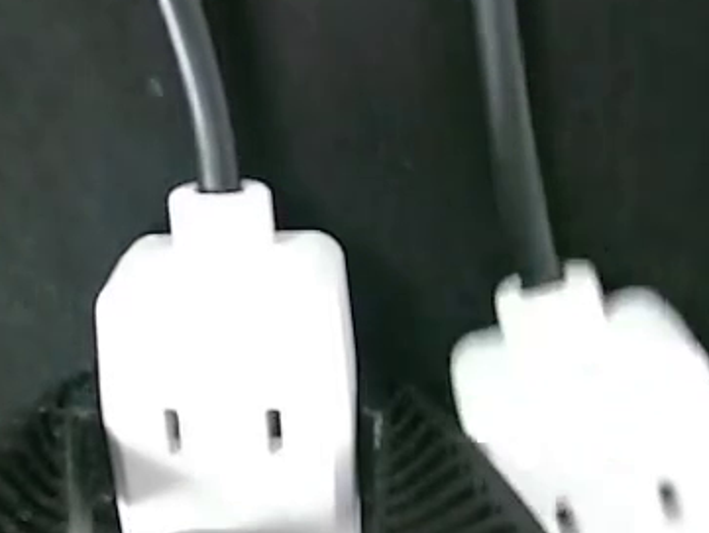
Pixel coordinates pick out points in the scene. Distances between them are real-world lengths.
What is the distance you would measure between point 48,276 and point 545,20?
0.064 m

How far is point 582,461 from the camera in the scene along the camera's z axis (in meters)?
0.106

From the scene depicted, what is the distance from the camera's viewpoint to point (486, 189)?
0.104 m

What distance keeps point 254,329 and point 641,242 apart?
46mm

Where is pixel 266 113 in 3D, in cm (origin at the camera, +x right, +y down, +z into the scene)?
(-1.0, -1.7, 9.9)

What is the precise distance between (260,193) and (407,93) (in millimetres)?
19

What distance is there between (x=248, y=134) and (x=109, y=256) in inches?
0.90

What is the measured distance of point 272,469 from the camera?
0.106m

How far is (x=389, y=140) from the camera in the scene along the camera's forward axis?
10.0 cm

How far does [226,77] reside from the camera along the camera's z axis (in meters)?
0.098

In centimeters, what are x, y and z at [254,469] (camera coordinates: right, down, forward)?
(-1.2, 2.4, 10.6)

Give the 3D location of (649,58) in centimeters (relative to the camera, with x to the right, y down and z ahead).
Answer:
(3.1, -2.2, 9.8)

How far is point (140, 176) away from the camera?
10.1cm

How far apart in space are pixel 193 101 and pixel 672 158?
5.3 centimetres

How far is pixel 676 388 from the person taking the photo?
0.341 ft

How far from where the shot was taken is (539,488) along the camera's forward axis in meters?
0.107

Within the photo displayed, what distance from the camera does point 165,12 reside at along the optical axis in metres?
0.091

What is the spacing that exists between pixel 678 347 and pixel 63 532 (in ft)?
0.231
